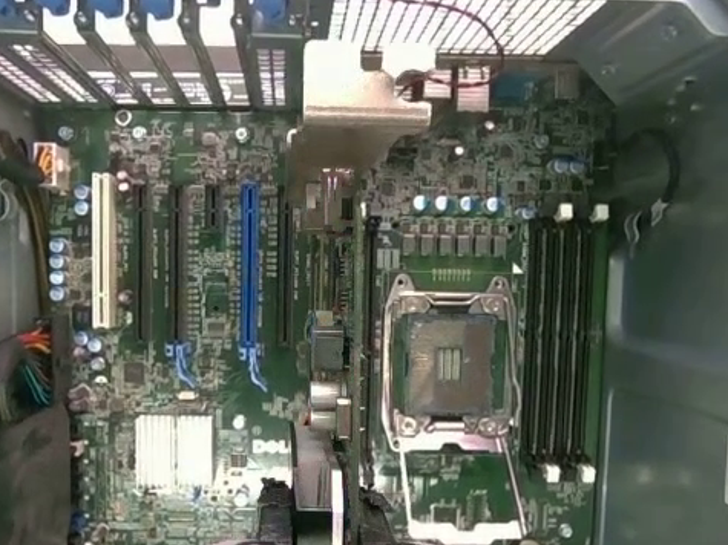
Q: Looking at the CPU socket, how wide is it? Measure in inches. A rough figure will do. Tell me briefly.
A: Close to 3 in.
